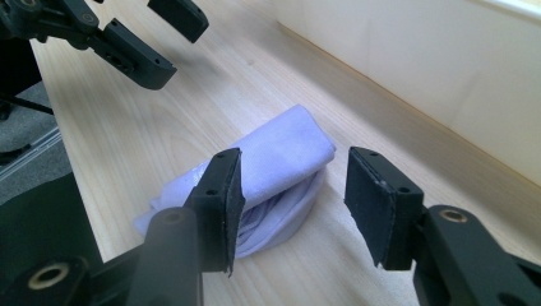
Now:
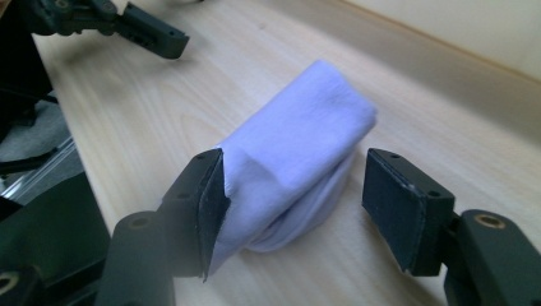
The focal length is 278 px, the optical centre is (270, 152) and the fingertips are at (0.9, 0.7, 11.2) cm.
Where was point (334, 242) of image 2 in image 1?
[299, 255]
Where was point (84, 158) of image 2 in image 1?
[75, 167]
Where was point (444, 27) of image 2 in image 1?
[398, 86]
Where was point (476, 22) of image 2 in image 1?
[420, 88]
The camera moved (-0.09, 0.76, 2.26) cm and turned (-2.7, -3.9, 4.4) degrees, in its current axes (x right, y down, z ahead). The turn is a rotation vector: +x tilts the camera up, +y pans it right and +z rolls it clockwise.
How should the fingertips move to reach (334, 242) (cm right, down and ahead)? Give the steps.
In image 1: (299, 255)
Lens distortion: small
Corrected for the turn = (299, 255) rotated by (2.7, 3.9, -4.4) degrees = (325, 238)
Disparity in x = 325 − 334 = -9 px, too small to triangulate
Depth by eye ≈ 11.5 cm
Right of the camera = (x − centre x) × depth / focal length = (334 − 270) × 11.5 / 278 = 2.6 cm
Down from the camera = (y − centre y) × depth / focal length = (242 − 152) × 11.5 / 278 = 3.7 cm
From the fingertips = (right, down, depth) − fingertips = (2.6, 3.7, 11.5) − (0.9, 0.7, 11.2) = (1.7, 3.0, 0.3) cm
Is that point where the fingertips would close? no
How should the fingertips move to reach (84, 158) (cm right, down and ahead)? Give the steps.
In image 1: (75, 167)
Lens distortion: small
Corrected for the turn = (75, 167) rotated by (2.7, 3.9, -4.4) degrees = (104, 167)
Disparity in x = 104 − 84 = 20 px
Pixels from centre = 104 − 270 = -166 px
Depth = (focal length × move right − pixels from centre × move ahead) / disparity = (278 × (-0.09) − (-166) × 2.26) / 20 = (-25.02 − (-375.16)) / 20 = 350.14 / 20 = 17.5 cm
Right of the camera = (x − centre x) × depth / focal length = (84 − 270) × 17.5 / 278 = -11.7 cm
Down from the camera = (y − centre y) × depth / focal length = (158 − 152) × 17.5 / 278 = 0.4 cm
From the fingertips = (right, down, depth) − fingertips = (-11.7, 0.4, 17.5) − (0.9, 0.7, 11.2) = (-12.6, -0.3, 6.3) cm
Is that point where the fingertips would close? no
